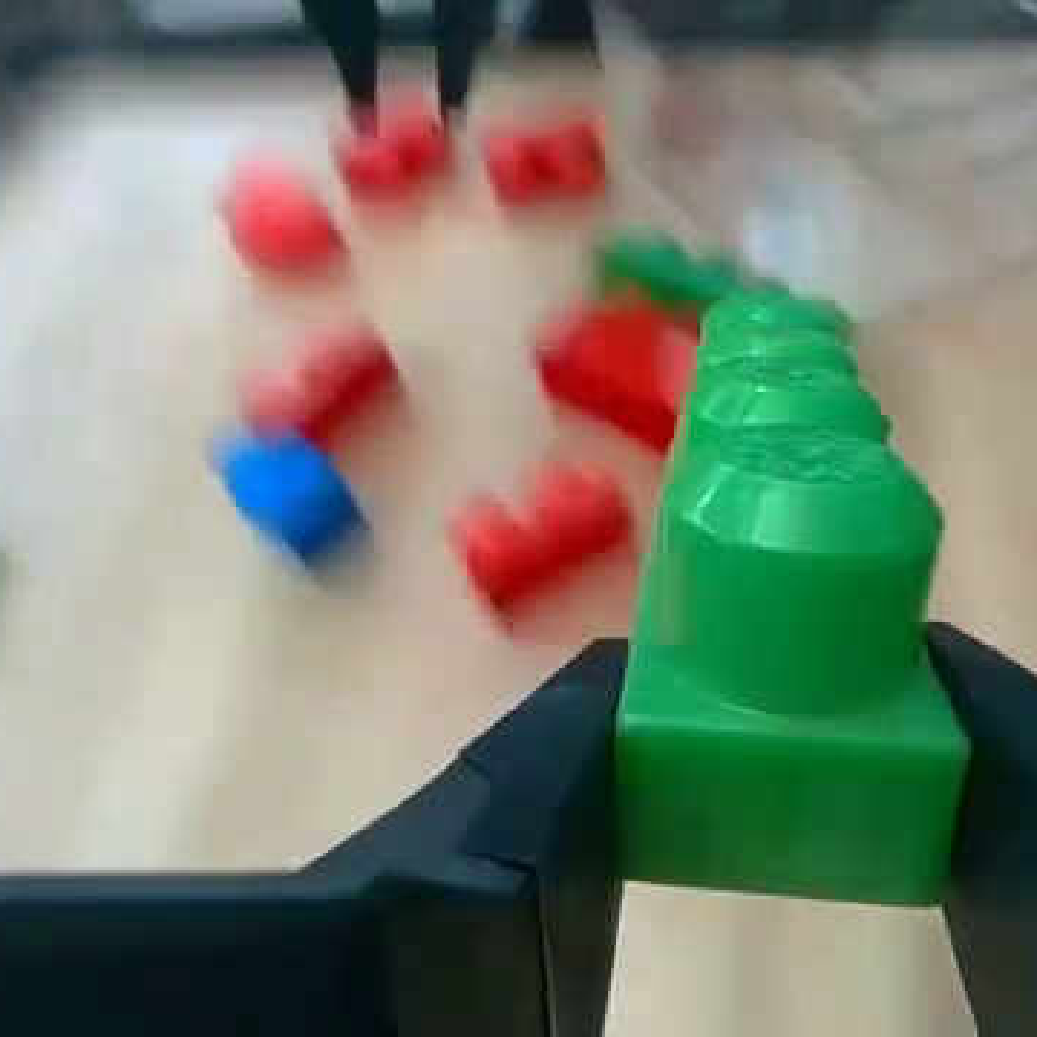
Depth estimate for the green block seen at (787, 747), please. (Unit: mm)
about 84 mm
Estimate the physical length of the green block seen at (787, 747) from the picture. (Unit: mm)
about 45 mm
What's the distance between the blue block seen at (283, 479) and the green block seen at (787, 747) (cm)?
about 32.0 cm
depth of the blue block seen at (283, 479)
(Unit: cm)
about 36.0 cm
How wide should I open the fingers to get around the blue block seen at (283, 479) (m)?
about 0.036 m
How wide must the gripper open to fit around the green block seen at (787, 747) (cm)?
about 2.9 cm
